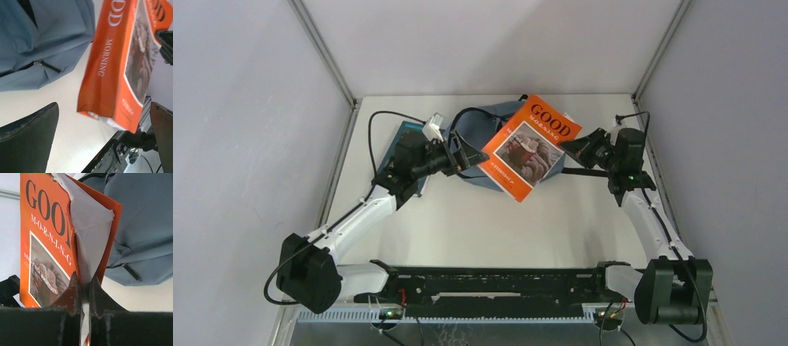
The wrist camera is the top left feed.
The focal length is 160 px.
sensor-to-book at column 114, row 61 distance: 150 millimetres
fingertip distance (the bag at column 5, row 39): 240 millimetres
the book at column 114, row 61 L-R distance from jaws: Right 10 millimetres
